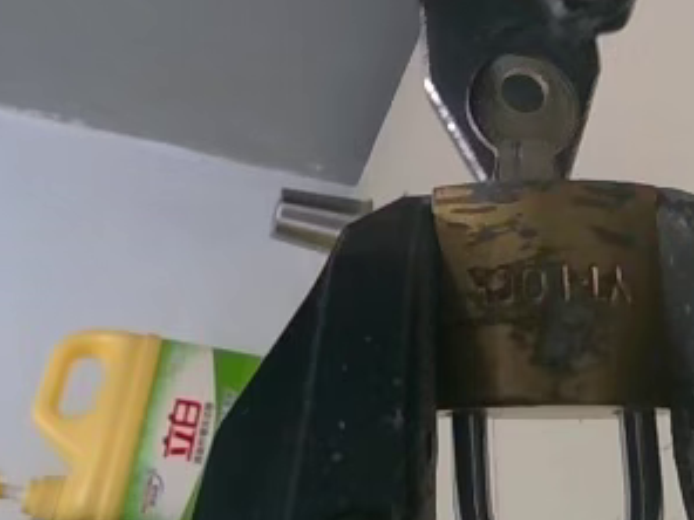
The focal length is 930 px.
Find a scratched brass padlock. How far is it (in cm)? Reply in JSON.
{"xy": [552, 324], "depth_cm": 8.6}
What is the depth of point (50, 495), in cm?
60.0
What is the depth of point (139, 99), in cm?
85.7
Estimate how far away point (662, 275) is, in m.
0.088
